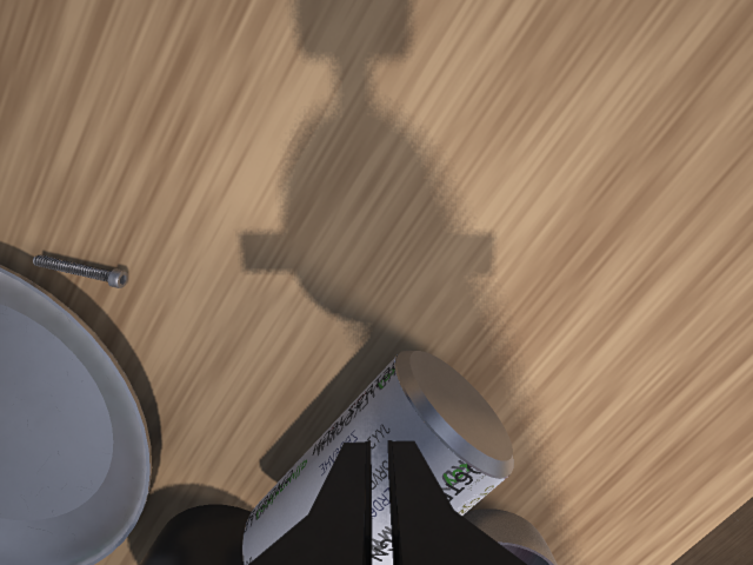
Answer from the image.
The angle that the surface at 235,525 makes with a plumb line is 0 deg.
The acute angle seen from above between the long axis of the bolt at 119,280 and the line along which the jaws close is 14 deg.
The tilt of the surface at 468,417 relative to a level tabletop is 90 deg.
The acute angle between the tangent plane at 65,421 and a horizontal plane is 0 deg.
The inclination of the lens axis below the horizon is 73 deg.
